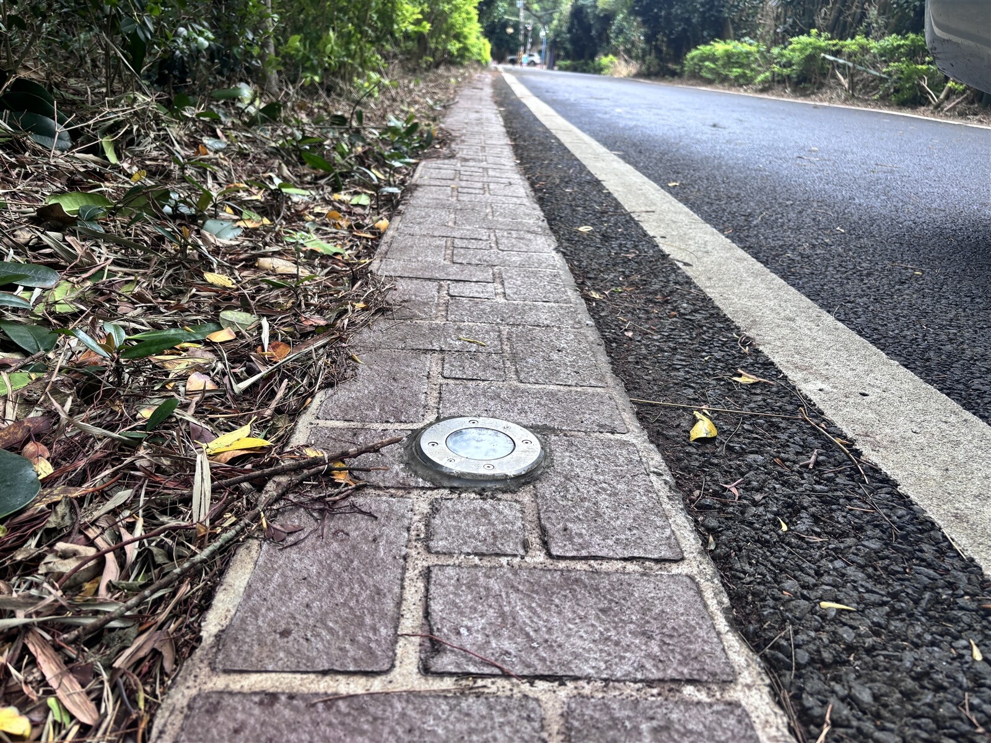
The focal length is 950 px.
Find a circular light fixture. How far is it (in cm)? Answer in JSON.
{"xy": [477, 452], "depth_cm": 84.5}
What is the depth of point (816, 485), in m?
0.846
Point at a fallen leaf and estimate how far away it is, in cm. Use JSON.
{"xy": [61, 678], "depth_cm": 62.1}
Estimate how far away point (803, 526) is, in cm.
79.1
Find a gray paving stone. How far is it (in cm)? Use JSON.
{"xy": [574, 625], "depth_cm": 66.9}
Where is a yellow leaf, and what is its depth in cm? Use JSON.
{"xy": [238, 445], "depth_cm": 83.2}
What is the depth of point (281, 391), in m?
0.944
